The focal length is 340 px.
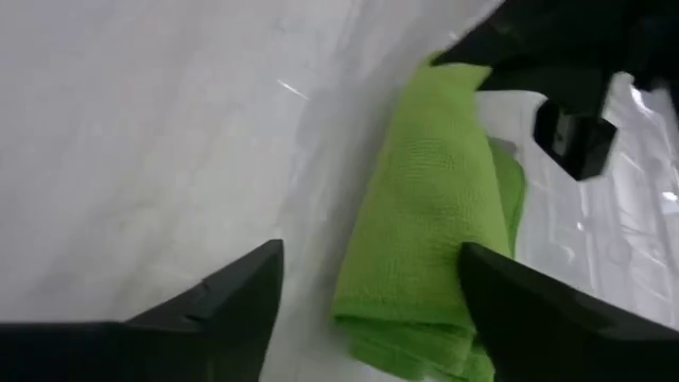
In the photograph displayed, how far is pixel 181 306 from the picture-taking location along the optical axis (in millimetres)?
63

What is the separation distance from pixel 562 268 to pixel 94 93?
294 mm

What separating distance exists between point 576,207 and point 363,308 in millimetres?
264

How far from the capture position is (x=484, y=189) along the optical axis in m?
0.123

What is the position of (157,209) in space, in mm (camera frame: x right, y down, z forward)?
(-65, 6, 120)

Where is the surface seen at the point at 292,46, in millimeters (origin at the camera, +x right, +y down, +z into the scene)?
(-25, -75, 175)

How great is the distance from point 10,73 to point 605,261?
384 millimetres

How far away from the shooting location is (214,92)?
0.476ft

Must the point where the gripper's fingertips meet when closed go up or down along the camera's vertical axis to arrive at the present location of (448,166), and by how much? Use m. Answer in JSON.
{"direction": "up", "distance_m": 0.028}

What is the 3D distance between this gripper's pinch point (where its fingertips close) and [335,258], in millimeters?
47

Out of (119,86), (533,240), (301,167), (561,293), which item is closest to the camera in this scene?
(561,293)

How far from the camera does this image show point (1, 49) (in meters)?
0.110

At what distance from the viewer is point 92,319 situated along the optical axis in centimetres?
10.2

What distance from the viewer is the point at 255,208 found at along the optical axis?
140mm

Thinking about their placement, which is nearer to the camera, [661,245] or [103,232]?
[103,232]

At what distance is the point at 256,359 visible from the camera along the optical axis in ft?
0.267

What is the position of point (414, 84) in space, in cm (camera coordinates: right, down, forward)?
(3.6, -5.3, 16.7)

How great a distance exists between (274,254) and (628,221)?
38.8 cm

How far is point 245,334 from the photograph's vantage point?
0.240 feet

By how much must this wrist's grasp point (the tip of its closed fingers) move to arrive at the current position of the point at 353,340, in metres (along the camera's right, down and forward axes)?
(-0.006, 0.033, 0.010)

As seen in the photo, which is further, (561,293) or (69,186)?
(69,186)

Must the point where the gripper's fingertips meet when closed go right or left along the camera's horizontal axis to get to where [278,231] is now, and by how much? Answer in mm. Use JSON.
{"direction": "left", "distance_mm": 36}

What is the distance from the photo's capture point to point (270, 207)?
14.3cm

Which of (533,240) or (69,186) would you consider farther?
(533,240)

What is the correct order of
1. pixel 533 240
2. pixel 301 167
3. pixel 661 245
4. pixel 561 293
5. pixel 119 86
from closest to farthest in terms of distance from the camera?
pixel 561 293 < pixel 119 86 < pixel 301 167 < pixel 533 240 < pixel 661 245

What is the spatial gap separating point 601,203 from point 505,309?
311 mm

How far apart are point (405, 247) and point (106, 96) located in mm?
118
